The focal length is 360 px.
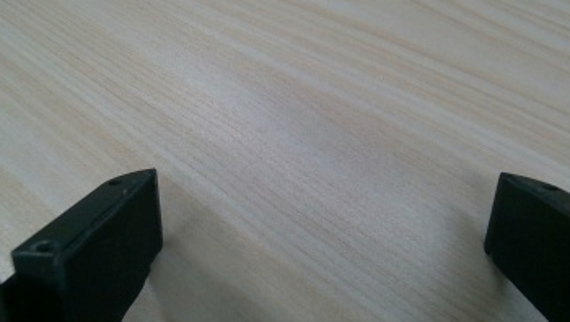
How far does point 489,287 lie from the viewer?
9.7 cm

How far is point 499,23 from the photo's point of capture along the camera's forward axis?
0.139 m

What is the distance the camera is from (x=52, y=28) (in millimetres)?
139

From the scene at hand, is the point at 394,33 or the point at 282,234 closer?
the point at 282,234

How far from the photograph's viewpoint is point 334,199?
10.7cm

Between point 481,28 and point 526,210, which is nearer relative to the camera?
point 526,210

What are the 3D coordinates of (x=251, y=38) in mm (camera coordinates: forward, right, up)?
(136, -13, 47)

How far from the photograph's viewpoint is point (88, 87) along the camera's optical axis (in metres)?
0.126

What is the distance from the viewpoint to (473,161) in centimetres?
11.3

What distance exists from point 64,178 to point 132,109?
1.20 inches

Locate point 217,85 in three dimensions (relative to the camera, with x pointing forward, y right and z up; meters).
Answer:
(0.126, -0.024, 0.027)

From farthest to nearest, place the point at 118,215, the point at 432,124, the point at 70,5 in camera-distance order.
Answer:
the point at 70,5
the point at 432,124
the point at 118,215

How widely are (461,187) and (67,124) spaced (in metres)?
0.130

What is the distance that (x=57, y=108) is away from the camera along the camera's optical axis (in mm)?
123

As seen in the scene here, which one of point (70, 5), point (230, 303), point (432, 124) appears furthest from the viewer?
point (70, 5)

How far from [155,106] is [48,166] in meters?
0.038

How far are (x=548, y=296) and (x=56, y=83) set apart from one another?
0.156 m

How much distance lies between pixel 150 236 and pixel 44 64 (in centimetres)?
9.5

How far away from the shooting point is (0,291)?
0.047m

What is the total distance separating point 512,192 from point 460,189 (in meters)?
0.031

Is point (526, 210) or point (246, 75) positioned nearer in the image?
point (526, 210)

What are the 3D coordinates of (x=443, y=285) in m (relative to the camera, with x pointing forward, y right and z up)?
(0.097, 0.044, -0.034)

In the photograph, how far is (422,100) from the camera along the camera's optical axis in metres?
0.123
